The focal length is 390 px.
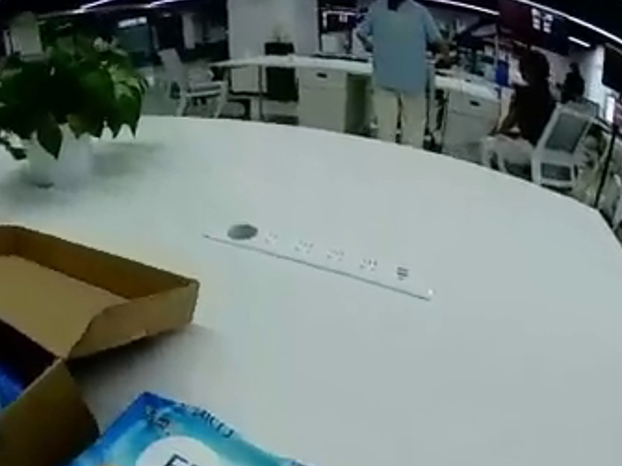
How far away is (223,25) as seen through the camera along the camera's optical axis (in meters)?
5.36

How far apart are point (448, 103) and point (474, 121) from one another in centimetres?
22.6

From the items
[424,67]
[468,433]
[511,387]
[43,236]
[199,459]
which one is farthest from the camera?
[424,67]

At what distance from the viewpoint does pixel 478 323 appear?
39.7 centimetres

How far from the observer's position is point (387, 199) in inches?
25.62

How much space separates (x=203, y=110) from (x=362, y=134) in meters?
1.40

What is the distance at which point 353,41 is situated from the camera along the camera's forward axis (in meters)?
4.98

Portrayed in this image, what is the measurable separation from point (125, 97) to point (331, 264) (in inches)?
19.57

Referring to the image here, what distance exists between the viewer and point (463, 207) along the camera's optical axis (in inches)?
26.22

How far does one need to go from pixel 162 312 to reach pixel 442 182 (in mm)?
630

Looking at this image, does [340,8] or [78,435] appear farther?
[340,8]

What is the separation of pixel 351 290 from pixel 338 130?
288.1 centimetres

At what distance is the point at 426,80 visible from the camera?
2.42 meters

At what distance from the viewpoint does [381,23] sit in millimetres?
2341

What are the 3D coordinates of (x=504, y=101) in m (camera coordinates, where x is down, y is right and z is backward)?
(-1.062, 1.545, -2.682)

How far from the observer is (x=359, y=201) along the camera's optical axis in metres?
0.63

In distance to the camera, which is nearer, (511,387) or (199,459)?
(199,459)

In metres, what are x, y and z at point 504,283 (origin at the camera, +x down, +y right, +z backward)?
(0.052, 0.258, -0.472)

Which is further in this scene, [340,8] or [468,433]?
[340,8]

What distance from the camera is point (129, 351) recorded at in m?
0.31

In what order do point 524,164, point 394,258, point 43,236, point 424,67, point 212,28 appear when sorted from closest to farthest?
point 43,236 → point 394,258 → point 524,164 → point 424,67 → point 212,28

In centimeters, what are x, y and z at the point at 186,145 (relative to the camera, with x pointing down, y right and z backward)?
(-20.8, -27.5, -85.9)

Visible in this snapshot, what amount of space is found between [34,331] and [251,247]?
296 millimetres
